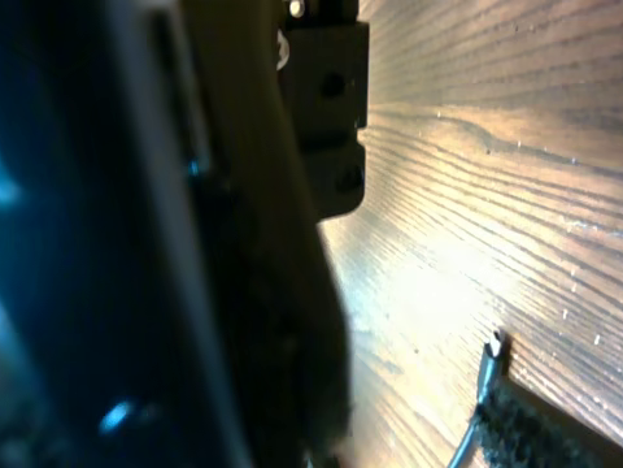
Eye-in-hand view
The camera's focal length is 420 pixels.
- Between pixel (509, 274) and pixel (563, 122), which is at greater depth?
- pixel (509, 274)
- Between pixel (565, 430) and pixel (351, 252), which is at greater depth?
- pixel (351, 252)
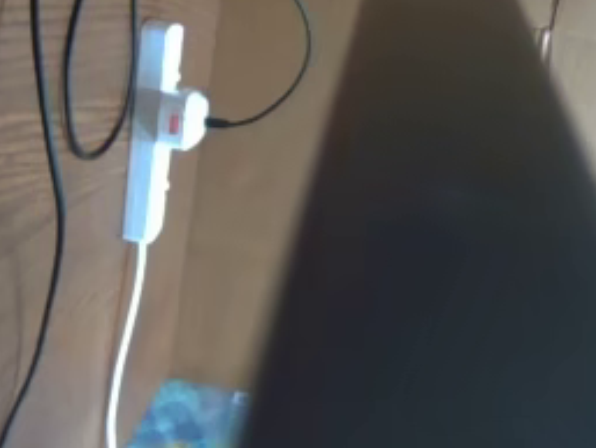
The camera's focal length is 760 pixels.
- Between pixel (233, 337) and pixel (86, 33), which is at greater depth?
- pixel (233, 337)
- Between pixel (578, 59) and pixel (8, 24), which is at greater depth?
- pixel (578, 59)
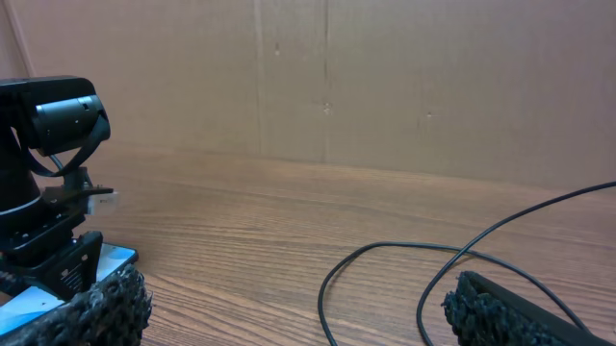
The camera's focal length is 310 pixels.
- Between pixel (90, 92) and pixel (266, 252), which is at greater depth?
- pixel (266, 252)
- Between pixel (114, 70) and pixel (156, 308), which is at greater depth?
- pixel (114, 70)
